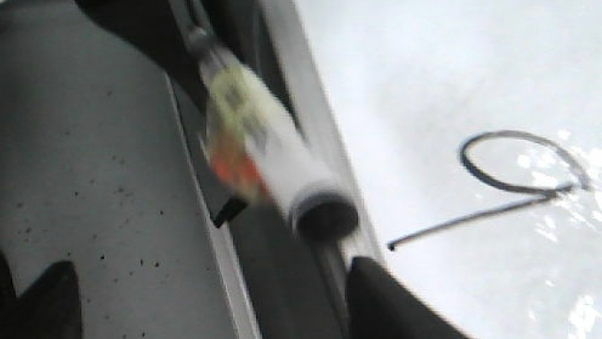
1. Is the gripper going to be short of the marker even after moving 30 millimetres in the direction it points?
Yes
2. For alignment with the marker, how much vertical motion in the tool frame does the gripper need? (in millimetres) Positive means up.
+16
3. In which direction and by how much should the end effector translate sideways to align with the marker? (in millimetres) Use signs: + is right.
+13
